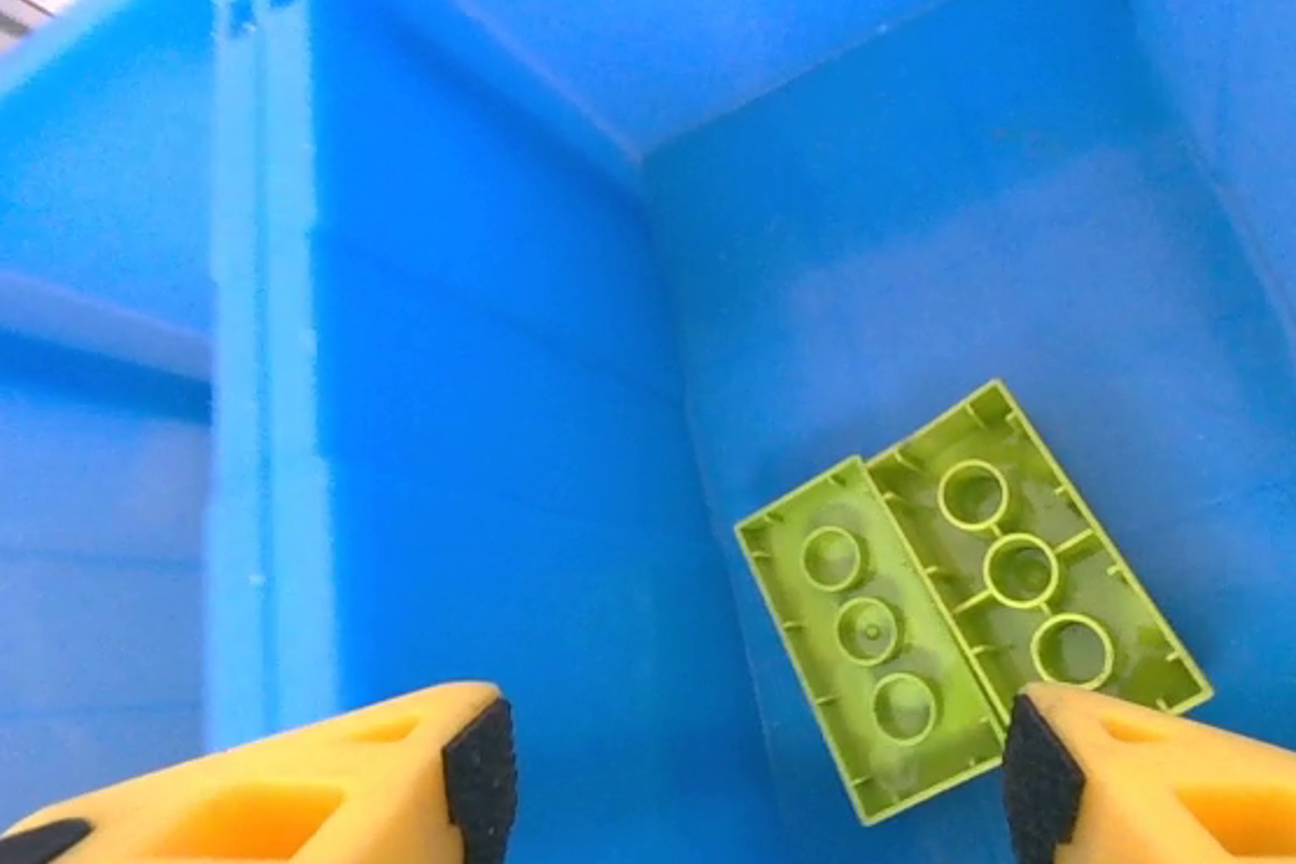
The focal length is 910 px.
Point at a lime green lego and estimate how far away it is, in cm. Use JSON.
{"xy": [961, 546], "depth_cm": 18.2}
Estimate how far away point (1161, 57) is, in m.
0.190
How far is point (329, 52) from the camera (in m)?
0.148
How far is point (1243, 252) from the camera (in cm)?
18.0
